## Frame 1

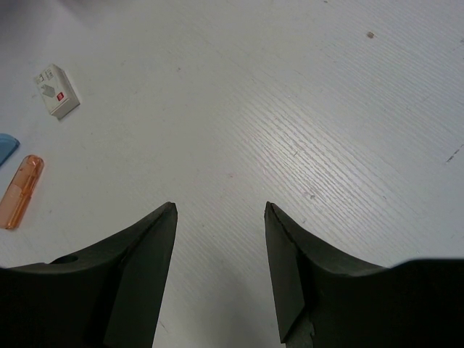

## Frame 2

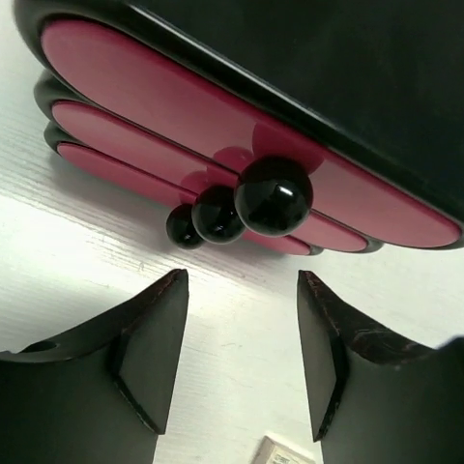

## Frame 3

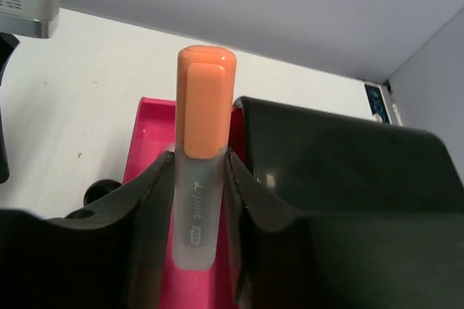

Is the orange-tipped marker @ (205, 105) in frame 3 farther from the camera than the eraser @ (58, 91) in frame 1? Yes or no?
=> No
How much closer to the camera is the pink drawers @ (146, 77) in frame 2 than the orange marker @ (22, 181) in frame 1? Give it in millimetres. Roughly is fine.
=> 192 mm
